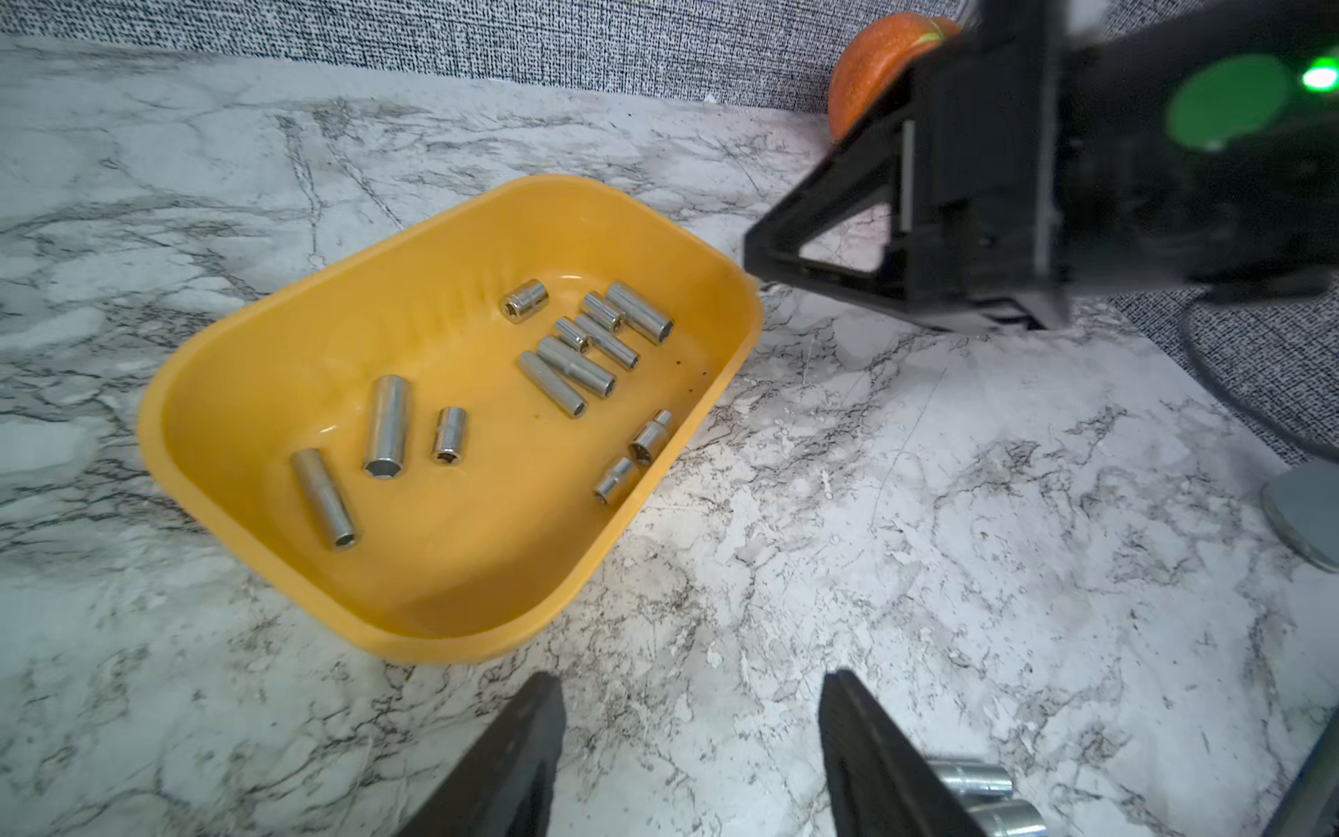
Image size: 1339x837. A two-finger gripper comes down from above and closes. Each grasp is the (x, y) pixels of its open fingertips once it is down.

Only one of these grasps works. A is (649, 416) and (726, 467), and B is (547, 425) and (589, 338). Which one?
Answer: A

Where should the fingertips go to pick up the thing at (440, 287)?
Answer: [[508, 335], [621, 432]]

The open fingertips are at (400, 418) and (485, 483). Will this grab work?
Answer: No

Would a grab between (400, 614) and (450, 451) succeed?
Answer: No

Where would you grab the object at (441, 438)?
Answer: [[449, 485], [455, 402]]

